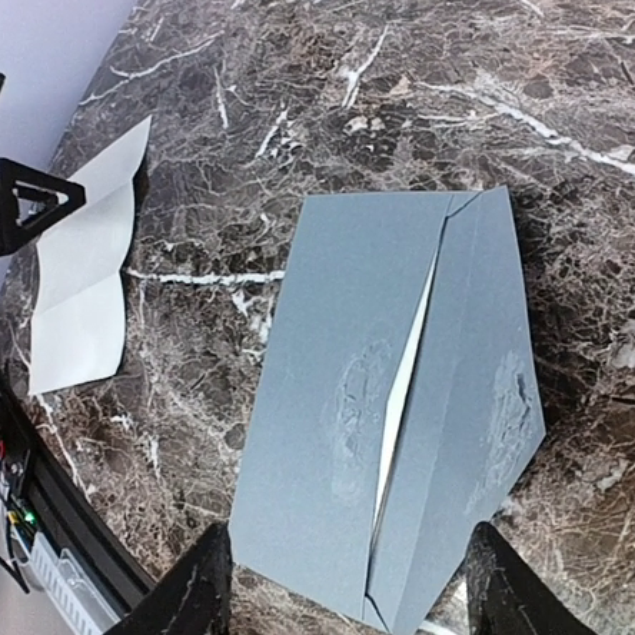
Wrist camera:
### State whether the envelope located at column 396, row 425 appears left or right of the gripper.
right

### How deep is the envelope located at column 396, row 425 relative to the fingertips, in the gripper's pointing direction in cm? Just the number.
11.3

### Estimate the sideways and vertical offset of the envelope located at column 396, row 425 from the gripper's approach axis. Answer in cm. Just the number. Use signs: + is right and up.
2.2, -6.1

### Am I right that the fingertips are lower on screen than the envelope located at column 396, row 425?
yes

